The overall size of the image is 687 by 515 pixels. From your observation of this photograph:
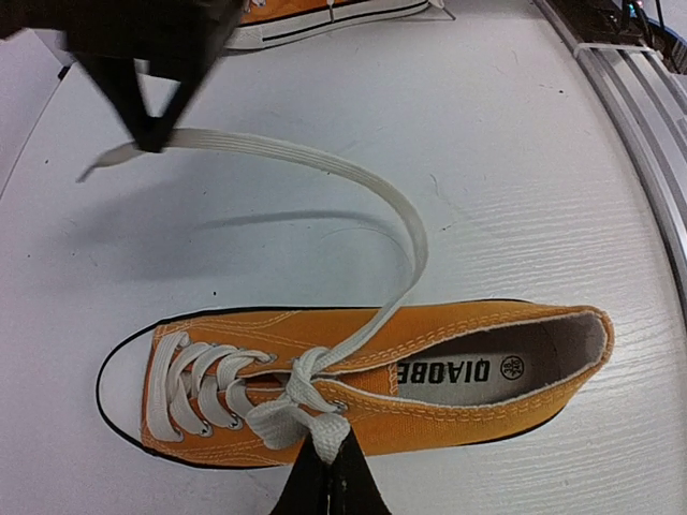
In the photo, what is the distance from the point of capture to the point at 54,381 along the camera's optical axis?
0.222 metres

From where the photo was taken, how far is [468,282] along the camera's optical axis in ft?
0.616

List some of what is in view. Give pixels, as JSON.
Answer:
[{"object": "folded white lace", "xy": [306, 424]}]

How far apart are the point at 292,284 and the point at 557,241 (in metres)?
0.157

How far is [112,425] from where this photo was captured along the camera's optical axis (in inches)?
6.08

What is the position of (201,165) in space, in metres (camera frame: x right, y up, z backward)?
(-0.105, 0.067, -0.271)

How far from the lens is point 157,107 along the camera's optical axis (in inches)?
12.88

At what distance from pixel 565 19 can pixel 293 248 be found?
0.318m

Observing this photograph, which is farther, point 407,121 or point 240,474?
point 407,121

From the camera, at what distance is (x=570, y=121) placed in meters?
0.214

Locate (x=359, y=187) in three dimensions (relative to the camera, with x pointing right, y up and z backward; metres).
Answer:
(0.016, 0.040, -0.228)

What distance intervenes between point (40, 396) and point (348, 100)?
0.352 m

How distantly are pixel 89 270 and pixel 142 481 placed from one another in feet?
0.565

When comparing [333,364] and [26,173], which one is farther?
[26,173]

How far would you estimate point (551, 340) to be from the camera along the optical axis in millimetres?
144

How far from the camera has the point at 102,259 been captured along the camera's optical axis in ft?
0.847

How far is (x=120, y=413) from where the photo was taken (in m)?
0.154

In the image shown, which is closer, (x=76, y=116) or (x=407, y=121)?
(x=407, y=121)
